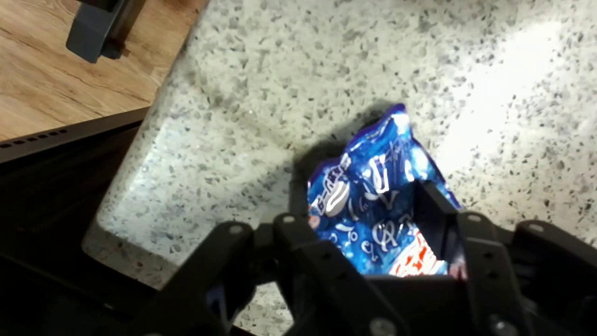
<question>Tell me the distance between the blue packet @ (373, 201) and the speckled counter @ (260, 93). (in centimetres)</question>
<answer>7.3 cm</answer>
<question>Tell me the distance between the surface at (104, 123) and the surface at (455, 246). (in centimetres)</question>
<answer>36.8 cm</answer>
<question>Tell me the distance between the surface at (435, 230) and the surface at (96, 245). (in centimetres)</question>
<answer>16.7 cm</answer>
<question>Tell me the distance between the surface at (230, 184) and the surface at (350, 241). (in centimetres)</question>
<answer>6.6 cm</answer>
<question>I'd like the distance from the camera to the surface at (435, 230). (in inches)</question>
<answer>5.5 in</answer>
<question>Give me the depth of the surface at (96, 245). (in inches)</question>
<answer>7.1 in</answer>
